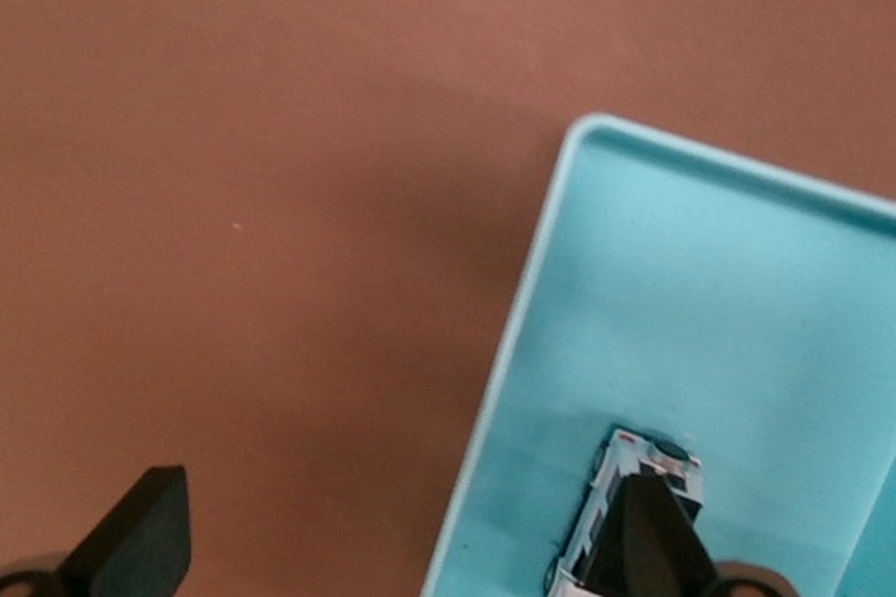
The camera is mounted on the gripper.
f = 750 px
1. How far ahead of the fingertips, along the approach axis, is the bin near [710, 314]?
about 24.5 centimetres
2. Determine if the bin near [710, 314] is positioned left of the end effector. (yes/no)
no
